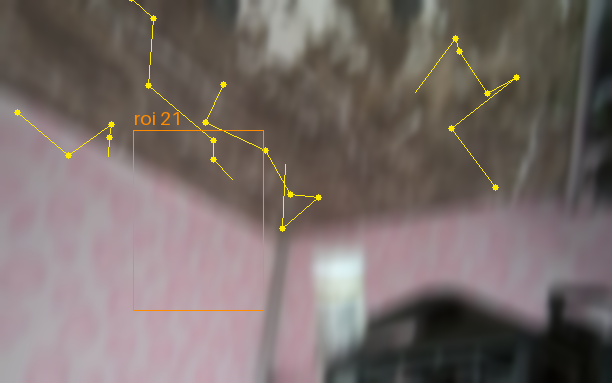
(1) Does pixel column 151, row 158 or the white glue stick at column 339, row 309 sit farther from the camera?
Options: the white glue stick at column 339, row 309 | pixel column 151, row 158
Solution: pixel column 151, row 158
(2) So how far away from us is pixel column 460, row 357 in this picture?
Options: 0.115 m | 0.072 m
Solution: 0.115 m
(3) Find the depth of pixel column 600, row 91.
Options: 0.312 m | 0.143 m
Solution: 0.312 m
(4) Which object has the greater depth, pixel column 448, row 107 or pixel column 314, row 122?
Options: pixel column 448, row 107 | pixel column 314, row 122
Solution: pixel column 314, row 122
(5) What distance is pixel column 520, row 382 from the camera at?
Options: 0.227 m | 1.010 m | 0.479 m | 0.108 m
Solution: 0.108 m
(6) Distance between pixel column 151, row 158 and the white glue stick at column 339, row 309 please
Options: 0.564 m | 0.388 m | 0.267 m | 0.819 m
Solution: 0.564 m
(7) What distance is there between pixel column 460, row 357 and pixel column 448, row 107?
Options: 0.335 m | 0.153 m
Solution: 0.335 m
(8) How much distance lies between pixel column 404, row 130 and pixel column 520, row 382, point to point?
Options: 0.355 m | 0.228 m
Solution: 0.355 m
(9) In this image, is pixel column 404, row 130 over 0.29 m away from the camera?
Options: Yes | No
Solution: Yes
